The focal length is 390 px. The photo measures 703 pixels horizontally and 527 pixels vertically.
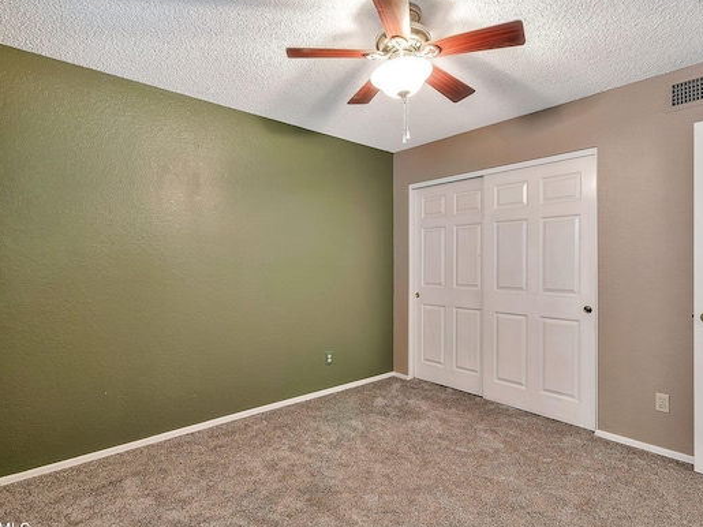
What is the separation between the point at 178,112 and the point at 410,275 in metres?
2.61

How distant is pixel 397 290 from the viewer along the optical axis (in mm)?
4308

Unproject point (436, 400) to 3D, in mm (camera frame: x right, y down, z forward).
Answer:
(775, 1247, 3485)

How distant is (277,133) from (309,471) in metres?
2.64

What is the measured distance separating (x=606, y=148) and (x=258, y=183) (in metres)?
2.70

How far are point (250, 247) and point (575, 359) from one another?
2.74 metres

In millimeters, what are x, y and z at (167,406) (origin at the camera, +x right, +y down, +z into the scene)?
(-1321, 1028, 2853)

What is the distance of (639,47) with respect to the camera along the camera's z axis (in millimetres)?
2172

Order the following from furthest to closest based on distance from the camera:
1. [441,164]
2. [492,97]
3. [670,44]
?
[441,164] → [492,97] → [670,44]

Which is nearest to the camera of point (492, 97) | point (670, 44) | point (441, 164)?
point (670, 44)

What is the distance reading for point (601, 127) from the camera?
2753 mm

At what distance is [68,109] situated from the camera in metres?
2.50

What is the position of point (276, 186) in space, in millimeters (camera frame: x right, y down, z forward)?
(-648, -673, 3416)

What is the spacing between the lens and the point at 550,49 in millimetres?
2215

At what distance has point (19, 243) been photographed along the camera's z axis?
2.35 m

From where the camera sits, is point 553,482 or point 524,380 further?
point 524,380

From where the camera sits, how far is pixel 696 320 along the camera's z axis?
2232 millimetres

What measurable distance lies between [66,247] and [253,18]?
1779 millimetres

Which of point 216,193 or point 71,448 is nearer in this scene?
point 71,448

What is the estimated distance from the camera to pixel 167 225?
2.87 metres

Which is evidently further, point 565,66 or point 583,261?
point 583,261

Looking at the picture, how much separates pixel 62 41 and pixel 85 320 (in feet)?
5.37

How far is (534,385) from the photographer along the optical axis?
10.3ft
